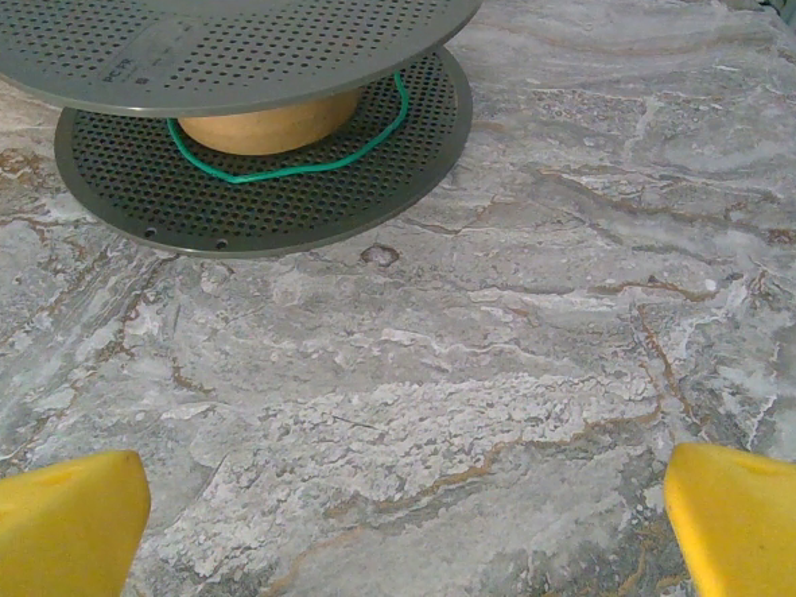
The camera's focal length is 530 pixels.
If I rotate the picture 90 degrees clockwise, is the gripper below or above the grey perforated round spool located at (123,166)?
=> below
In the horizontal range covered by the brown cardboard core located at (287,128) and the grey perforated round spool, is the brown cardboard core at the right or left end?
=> right
